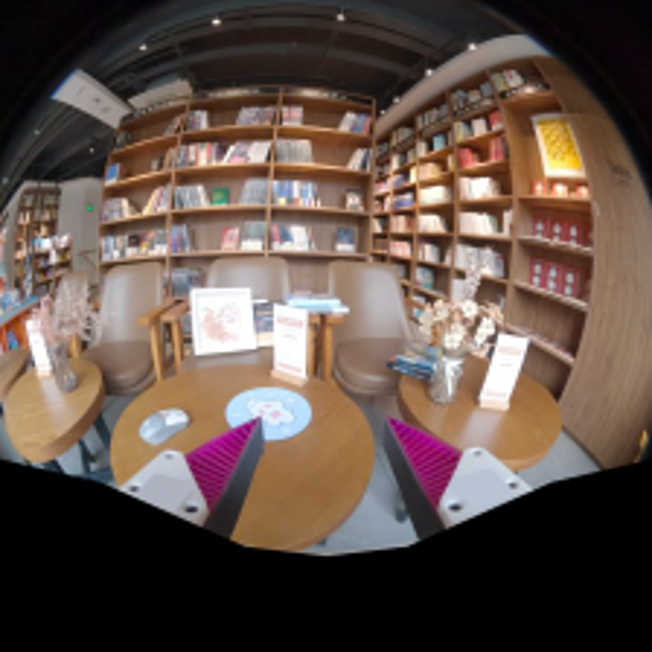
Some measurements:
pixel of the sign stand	(x=505, y=368)
